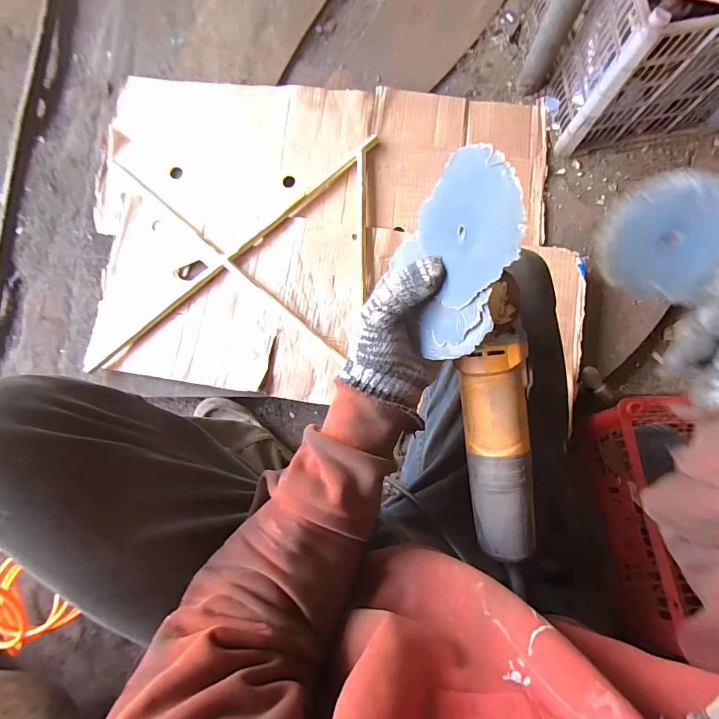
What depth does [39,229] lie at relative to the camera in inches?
28.90

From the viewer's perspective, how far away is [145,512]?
1.025 ft

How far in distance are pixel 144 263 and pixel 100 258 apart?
0.102m

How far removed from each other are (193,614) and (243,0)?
101.9cm

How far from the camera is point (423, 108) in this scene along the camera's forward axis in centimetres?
70.9

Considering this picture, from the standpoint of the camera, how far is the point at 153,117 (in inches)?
28.53

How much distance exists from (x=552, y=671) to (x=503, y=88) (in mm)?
885

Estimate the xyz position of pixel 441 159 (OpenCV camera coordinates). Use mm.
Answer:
(154, -376, 712)

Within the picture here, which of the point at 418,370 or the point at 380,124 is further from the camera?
the point at 380,124

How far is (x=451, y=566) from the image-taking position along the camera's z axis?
31.3cm

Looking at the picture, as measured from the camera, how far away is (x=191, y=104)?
0.734m

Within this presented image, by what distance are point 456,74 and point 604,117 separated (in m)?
0.280

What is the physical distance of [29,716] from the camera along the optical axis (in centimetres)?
42.8

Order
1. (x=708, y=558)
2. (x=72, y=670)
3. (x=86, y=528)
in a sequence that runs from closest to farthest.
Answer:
1. (x=86, y=528)
2. (x=708, y=558)
3. (x=72, y=670)

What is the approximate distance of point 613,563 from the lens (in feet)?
1.840

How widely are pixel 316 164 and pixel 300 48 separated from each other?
10.16 inches

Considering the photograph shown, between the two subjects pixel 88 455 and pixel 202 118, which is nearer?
pixel 88 455

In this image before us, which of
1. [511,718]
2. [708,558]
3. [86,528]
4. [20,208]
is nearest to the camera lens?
[511,718]

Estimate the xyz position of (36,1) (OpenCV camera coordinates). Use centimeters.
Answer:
(-68.8, -76.3, 80.7)

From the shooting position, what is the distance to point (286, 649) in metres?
0.266

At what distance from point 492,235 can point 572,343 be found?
47.2 centimetres

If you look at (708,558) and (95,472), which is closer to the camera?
(95,472)

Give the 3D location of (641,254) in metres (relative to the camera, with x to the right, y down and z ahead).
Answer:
(0.227, -0.085, 0.305)
